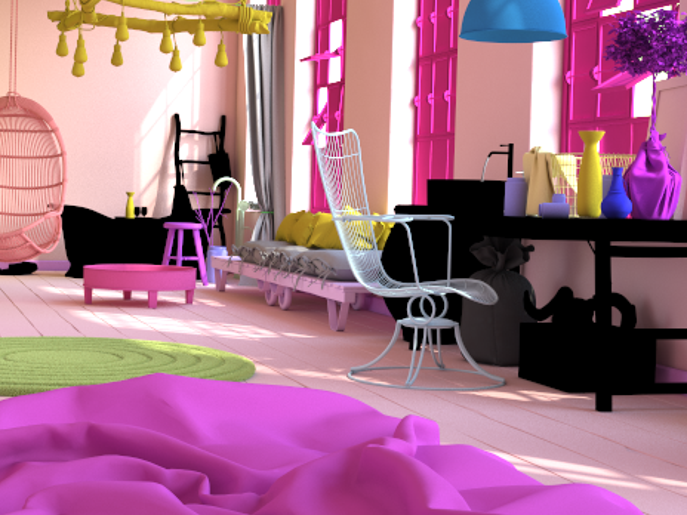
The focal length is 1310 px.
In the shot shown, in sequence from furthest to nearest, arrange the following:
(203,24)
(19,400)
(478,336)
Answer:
(203,24), (478,336), (19,400)

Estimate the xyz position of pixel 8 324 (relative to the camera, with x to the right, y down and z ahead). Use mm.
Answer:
(-2151, 433, 8301)

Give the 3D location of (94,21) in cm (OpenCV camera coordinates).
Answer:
(-191, -181, 990)

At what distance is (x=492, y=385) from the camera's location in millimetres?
6330

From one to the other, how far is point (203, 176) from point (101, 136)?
47.8 inches

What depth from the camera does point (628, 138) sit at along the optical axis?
23.5 feet

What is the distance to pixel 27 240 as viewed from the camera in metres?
9.89

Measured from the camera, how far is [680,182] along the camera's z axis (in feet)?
19.4

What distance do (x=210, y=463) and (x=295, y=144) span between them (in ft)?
33.9

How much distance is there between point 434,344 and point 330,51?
5.18m

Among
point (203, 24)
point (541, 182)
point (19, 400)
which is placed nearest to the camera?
point (19, 400)

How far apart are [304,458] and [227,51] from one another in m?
12.5

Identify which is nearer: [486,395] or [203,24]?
[486,395]

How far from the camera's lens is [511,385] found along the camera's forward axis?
20.8ft

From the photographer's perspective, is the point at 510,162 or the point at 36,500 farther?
the point at 510,162

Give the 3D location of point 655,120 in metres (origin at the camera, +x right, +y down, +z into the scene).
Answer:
(1.38, -0.61, 5.95)

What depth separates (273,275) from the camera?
10001 millimetres

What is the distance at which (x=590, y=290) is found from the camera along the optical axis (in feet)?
23.3

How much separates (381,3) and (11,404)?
806 centimetres

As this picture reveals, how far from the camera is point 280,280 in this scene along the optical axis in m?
9.80

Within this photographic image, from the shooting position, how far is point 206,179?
1446 cm

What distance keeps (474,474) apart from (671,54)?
3.90 metres

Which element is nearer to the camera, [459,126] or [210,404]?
[210,404]
